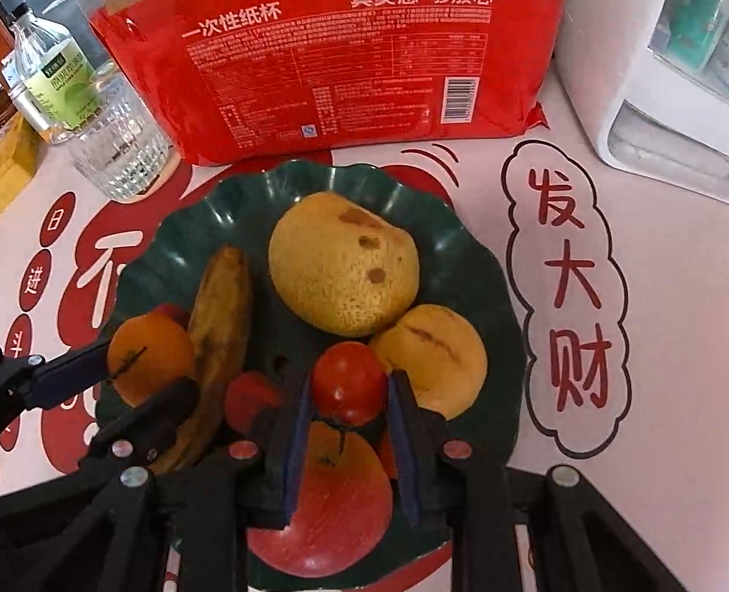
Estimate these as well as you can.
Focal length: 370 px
closer one (the small red tomato at x=349, y=383, the large rough yellow fruit at x=343, y=264) = small red tomato
line length the red-and-orange apple at x=329, y=506 to the smaller yellow-orange fruit at x=433, y=352 (cm) = 6.9
the smaller yellow-orange fruit at x=433, y=352 camera distance (cm) = 13.6
deeper of the red-and-orange apple at x=329, y=506 and the dark green scalloped plate at x=489, y=258 = dark green scalloped plate
depth of the spot at pixel x=519, y=29 (cm) = 14.9
